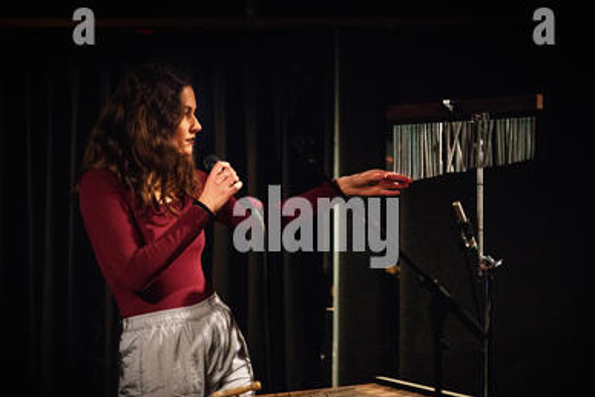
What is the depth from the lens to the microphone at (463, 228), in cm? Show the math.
Opposite edges: (457, 200), (472, 249)
Actual span parallel to the image plane ≈ 19.0 cm
Span in pixels = √((472 − 457)² + (249 − 200)²) = 51 px
Focal length ≈ 740 px
Distance = focal length × actual span / span in pixels = 740 × 19.0 / 51 = 275.7 cm
